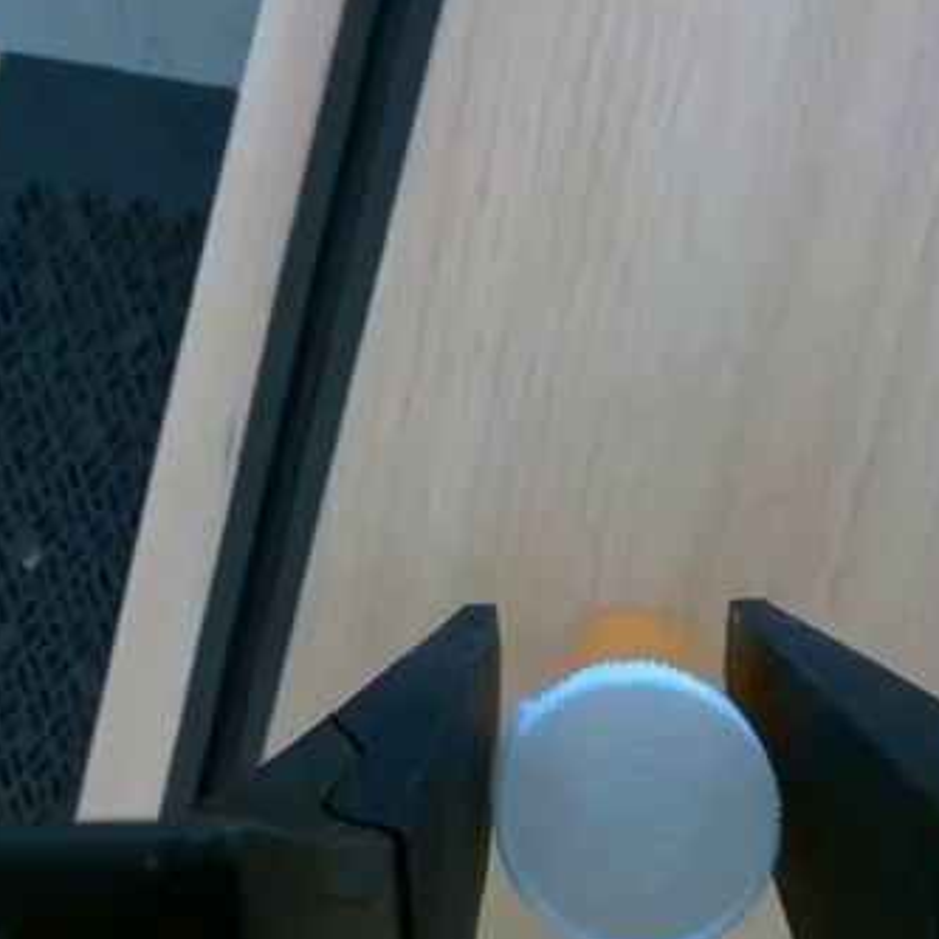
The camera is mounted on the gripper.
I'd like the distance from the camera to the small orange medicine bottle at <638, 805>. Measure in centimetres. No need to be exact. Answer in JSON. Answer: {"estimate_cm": 8}
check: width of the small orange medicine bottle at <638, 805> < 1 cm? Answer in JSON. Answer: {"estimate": false}
